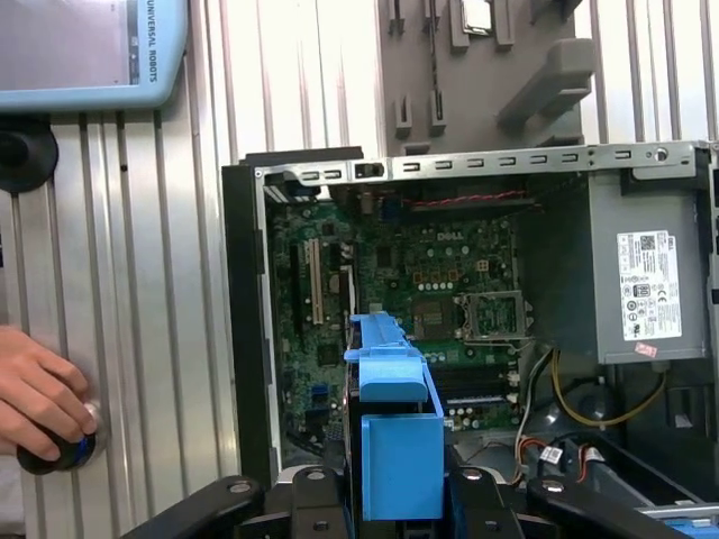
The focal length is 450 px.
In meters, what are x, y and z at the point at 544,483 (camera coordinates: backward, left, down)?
(-0.111, -0.047, 0.053)

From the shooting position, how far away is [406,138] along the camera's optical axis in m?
0.469

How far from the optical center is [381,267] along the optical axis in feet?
1.506

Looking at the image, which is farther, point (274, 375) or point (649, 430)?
point (649, 430)

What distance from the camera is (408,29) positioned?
0.469m

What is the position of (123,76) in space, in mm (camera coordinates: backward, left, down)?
(-442, 234, -198)

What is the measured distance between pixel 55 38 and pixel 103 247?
8.48 inches

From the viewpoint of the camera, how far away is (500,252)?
0.459 m

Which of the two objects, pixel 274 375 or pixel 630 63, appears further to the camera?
pixel 630 63

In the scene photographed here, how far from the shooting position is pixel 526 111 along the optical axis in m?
0.429

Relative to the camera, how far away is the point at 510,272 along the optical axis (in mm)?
459

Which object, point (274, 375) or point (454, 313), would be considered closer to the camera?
point (274, 375)

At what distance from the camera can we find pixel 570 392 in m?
0.468

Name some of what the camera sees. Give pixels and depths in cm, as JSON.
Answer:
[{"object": "dark round button", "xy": [65, 458], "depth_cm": 43.3}]

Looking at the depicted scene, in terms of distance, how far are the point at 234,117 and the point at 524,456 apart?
462mm

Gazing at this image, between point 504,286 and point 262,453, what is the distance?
0.943ft

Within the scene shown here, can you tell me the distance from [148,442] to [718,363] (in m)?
0.523

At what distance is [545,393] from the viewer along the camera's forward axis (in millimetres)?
470
